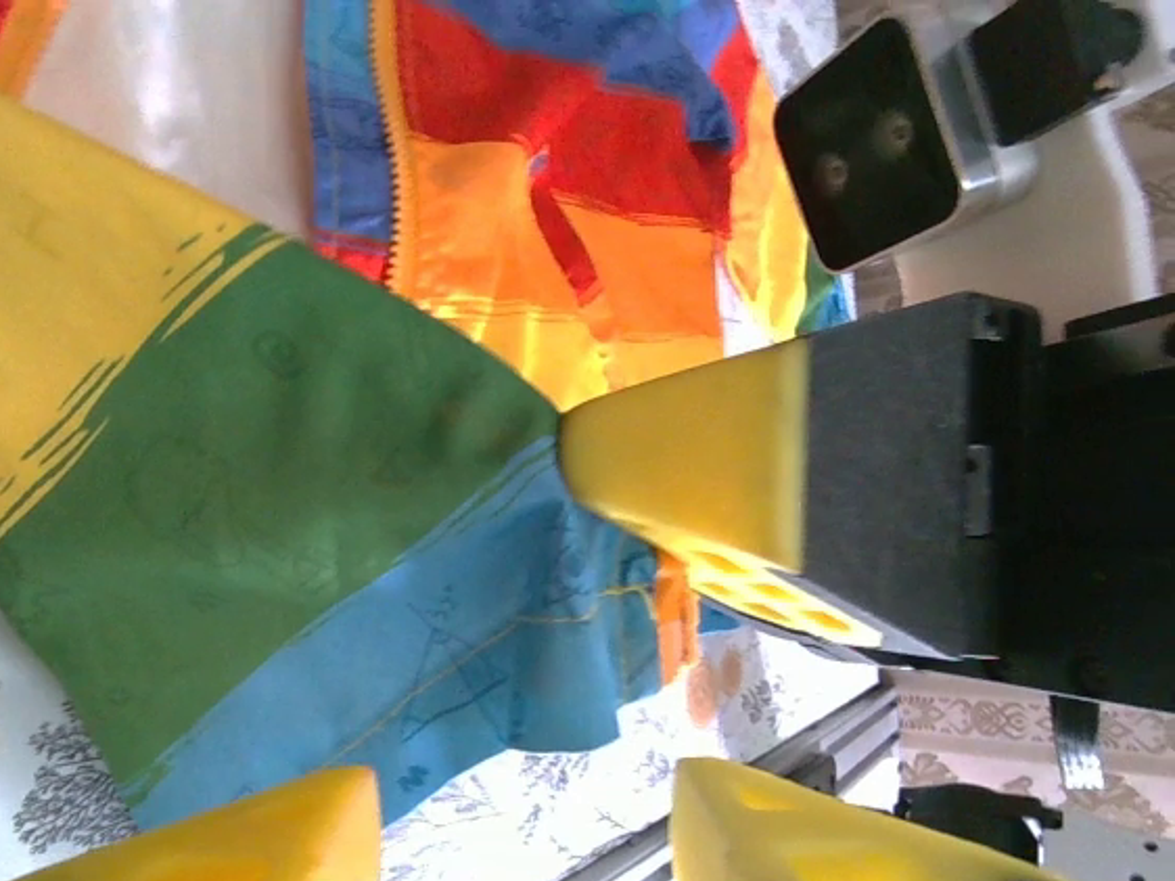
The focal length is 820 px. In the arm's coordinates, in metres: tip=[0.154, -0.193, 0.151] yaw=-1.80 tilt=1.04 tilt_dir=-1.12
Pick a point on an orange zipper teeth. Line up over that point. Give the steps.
Orange zipper teeth: at (383, 40)
Spot straight below the gripper: (126, 730)
Gap right in the picture ≈ 0.088 m
Gap up in the picture ≈ 0.202 m
Picture right, in the arm's axes = (cos(yaw), sin(yaw)) = (cos(-1.80), sin(-1.80)) = (-0.227, -0.974)
Picture up, in the arm's axes = (-sin(yaw), cos(yaw)) = (0.974, -0.227)
Move = gap right × picture right + gap up × picture up = 0.088 × (-0.227, -0.974) + 0.202 × (0.974, -0.227) = (0.177, -0.132) m
Goal = tip + move = (0.154, -0.193) + (0.177, -0.132) = (0.331, -0.325) m
Distance to move = √(0.177² + (-0.132)²) = 0.221 m
Lined up before moving (within 0.02 m)? 0.221 ≥ 0.02, so no
